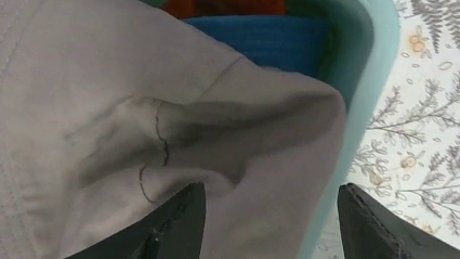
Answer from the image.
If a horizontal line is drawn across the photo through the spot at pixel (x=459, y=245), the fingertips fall above it.
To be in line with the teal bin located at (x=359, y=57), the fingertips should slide 1.6in to the right.
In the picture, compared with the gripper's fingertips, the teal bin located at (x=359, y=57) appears higher.
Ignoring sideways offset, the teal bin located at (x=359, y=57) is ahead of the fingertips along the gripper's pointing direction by 3.0in.
